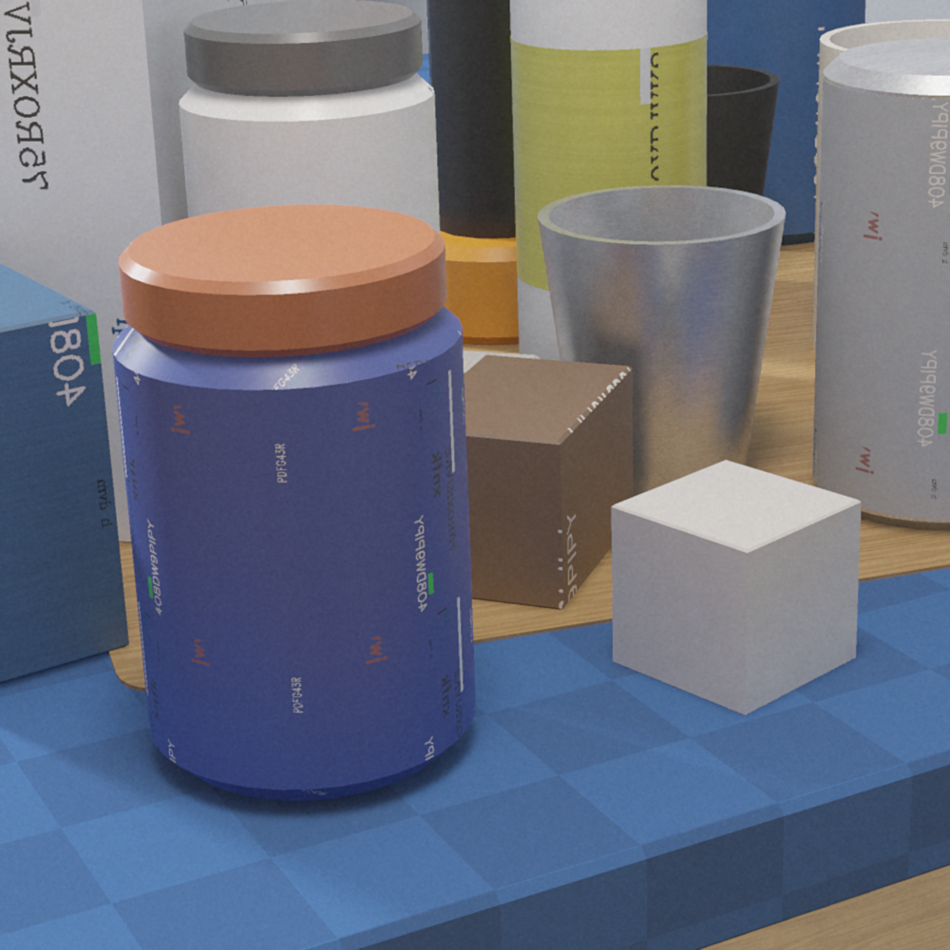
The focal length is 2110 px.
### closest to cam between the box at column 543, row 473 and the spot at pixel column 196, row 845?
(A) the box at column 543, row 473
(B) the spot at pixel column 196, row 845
(B) the spot at pixel column 196, row 845

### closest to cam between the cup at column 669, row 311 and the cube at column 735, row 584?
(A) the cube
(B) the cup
(A) the cube

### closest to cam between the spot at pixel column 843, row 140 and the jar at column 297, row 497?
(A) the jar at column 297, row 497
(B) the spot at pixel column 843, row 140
(A) the jar at column 297, row 497

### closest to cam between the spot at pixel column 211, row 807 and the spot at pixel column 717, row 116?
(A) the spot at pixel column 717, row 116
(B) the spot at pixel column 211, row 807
(B) the spot at pixel column 211, row 807

